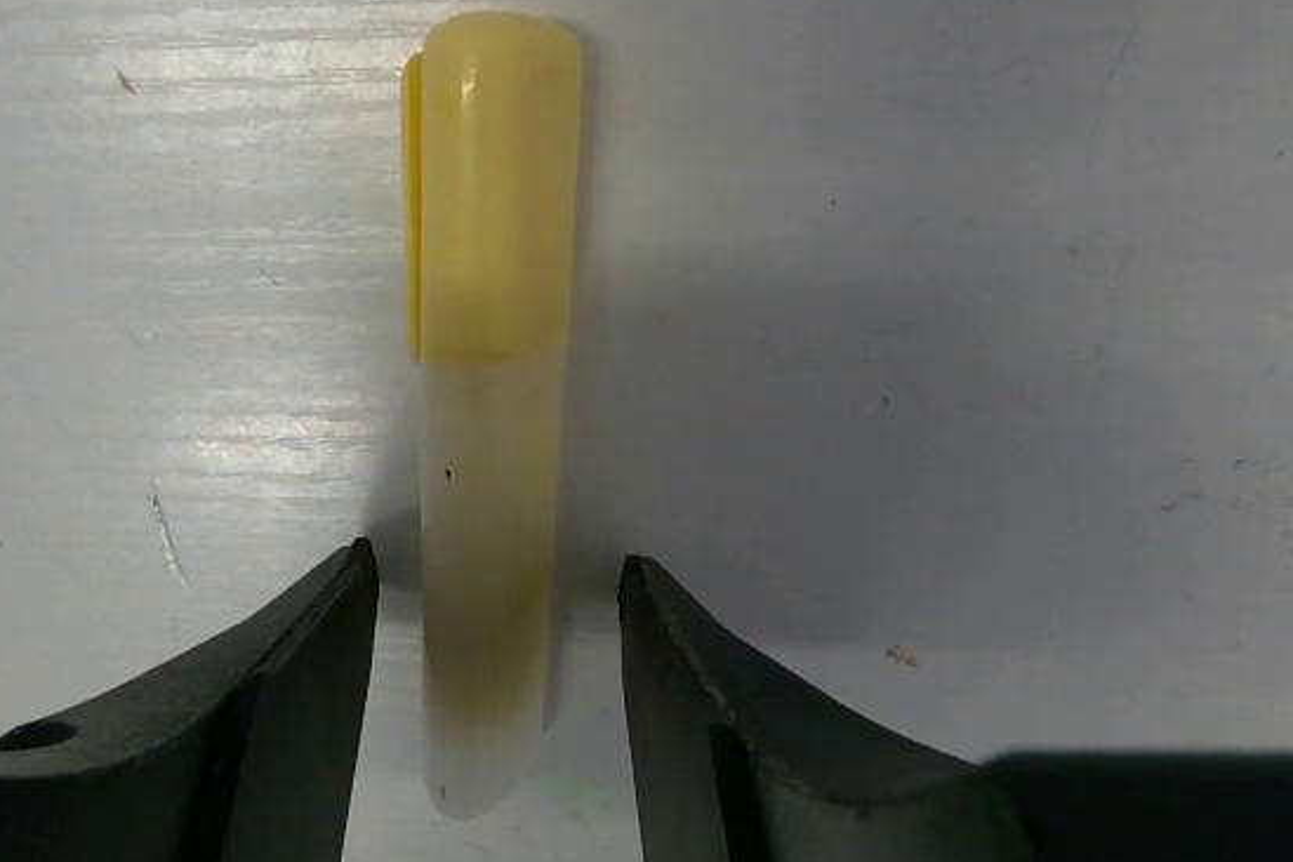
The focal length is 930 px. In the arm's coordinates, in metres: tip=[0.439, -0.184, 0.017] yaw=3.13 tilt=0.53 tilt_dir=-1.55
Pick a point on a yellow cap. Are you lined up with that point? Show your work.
Yellow cap: at (495, 78)
Where the gripper would land: (499, 572)
Offset right in the picture ≈ 0.001 m
Offset up in the picture ≈ 0.073 m
Picture right, in the arm's axes = (cos(yaw), sin(yaw)) = (cos(3.13), sin(3.13)) = (-1.000, 0.012)
Picture up, in the arm's axes = (-sin(yaw), cos(yaw)) = (-0.012, -1.000)
Move = offset right · picture right + offset up · picture up = 0.001 · (-1.000, 0.012) + 0.073 · (-0.012, -1.000) = (-0.002, -0.073) m
Goal = tip + move = (0.439, -0.184) + (-0.002, -0.073) = (0.437, -0.257) m
Distance to move = √((-0.002)² + (-0.073)²) = 0.073 m
Lined up (within 0.02 m)? 0.073 ≥ 0.02, so no
